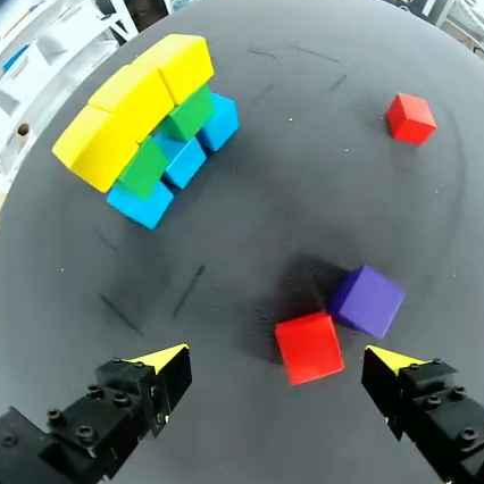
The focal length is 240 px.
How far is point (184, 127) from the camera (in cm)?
11.8
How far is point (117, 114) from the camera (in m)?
0.073
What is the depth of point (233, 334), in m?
0.146
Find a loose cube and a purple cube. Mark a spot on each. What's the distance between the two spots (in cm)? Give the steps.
Loose cube: at (309, 348), depth ≈ 11.5 cm
Purple cube: at (366, 301), depth ≈ 11.8 cm
Gap across the image ≈ 3.8 cm
Depth gap = 11.8 - 11.5 = 0.3 cm
Straight-line distance = √(gap across the image² + depth gap²) = √(3.8² + 0.3²) = 3.8 cm
